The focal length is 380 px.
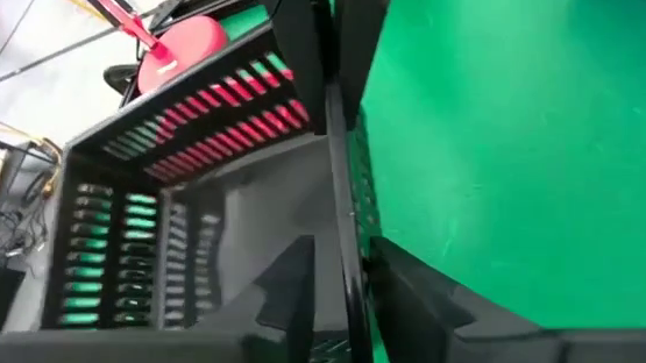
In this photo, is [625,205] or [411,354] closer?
[411,354]

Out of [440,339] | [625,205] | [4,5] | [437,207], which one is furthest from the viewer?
[4,5]

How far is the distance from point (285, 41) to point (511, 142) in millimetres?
232

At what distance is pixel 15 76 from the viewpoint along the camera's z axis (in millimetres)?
3455

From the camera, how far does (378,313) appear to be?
94 millimetres

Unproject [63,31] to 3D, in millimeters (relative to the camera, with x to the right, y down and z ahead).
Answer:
(-2388, -1377, 3372)

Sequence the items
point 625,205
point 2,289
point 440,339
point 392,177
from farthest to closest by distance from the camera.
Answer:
1. point 2,289
2. point 392,177
3. point 625,205
4. point 440,339

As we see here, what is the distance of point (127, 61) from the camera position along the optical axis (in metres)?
2.519

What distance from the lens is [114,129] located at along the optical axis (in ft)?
0.631

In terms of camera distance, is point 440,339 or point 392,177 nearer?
point 440,339

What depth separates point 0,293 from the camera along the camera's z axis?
6.650 ft

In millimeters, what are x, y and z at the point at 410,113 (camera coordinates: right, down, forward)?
(74, -58, 327)

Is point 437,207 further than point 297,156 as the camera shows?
Yes

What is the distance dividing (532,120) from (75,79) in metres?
3.321

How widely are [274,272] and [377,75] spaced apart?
31.4 centimetres

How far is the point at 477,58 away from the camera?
32.0cm

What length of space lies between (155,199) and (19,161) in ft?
10.187

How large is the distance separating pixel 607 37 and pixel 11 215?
3194 mm

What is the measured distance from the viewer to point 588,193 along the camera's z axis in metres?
0.240

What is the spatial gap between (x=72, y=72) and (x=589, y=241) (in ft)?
11.536

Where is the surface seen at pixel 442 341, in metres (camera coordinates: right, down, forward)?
(0.019, 0.026, 0.061)

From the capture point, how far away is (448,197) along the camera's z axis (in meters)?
0.280

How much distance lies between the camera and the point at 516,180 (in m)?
0.264
